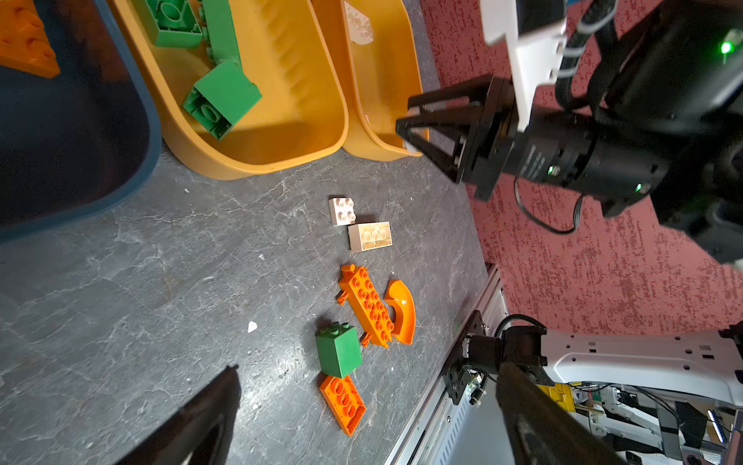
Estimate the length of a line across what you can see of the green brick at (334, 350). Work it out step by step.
Actual size: about 4.4 cm
Endpoints: (318, 354), (359, 346)
Apparent size = sqrt((359 - 318)^2 + (354 - 346)^2) = 42 px
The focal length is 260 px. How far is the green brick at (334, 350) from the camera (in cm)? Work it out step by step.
Depth = focal length * actual size / apparent size = 260 * 4.4 / 42 = 27.2 cm
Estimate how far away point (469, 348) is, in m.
0.504
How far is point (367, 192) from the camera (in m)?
0.384
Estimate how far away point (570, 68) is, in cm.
17.5
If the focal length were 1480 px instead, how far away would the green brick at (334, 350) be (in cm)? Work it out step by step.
Depth = focal length * actual size / apparent size = 1480 * 4.4 / 42 = 155.0 cm
